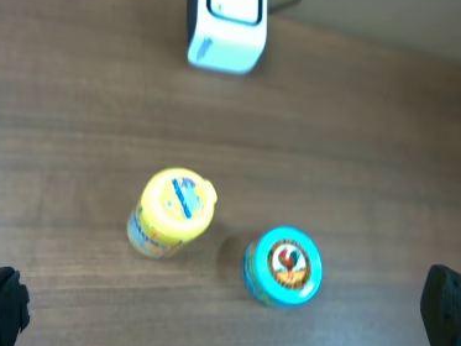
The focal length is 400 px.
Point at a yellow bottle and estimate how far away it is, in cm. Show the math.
Location: (172, 213)
Edge pixels: (141, 198), (203, 231)
Span in the image = √((203 − 141)² + (231 − 198)²) = 70 px
Real span ≈ 5.4 cm
Depth = focal length × real span ÷ span in the image = 400 × 5.4 ÷ 70 = 30.9 cm
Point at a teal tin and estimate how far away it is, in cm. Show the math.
Location: (282, 262)
Edge pixels: (283, 226), (283, 305)
Span in the image = 305 − 226 = 79 px
Real span ≈ 7.4 cm
Depth = focal length × real span ÷ span in the image = 400 × 7.4 ÷ 79 = 37.5 cm
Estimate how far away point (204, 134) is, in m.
0.456
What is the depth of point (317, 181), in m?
0.487
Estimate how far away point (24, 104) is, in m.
0.391
